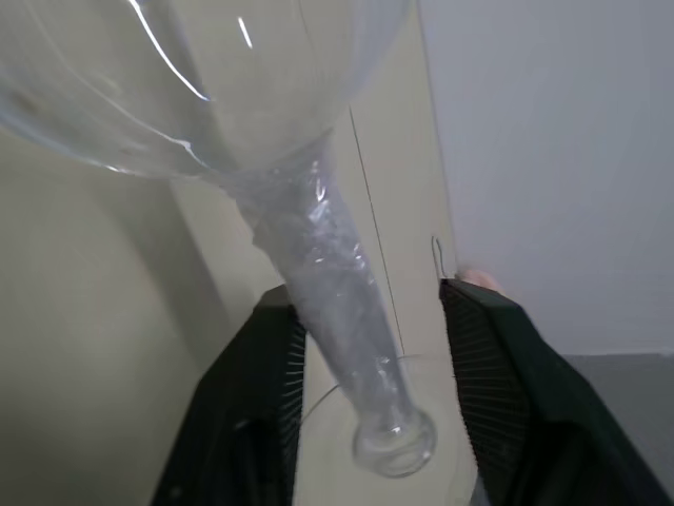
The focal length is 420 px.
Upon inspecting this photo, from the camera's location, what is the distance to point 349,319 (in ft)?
0.29

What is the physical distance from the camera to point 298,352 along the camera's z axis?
0.248ft

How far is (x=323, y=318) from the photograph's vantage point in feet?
0.28

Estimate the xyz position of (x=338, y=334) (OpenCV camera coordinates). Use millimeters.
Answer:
(1, 17, 88)

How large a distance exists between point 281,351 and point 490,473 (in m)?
0.04

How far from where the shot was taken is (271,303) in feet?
0.26

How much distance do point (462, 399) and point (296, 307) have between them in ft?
0.12

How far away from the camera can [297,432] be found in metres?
0.07

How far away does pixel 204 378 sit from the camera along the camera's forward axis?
0.213ft

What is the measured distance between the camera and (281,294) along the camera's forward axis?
82 millimetres

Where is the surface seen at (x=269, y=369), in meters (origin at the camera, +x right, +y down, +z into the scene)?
(-0.010, 0.019, 0.066)

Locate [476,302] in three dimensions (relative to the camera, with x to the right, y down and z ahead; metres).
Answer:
(0.027, 0.009, 0.079)

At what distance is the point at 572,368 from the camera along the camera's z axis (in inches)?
2.56

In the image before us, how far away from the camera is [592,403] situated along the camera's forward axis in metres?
0.06

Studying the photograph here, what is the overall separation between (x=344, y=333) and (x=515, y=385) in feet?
0.12
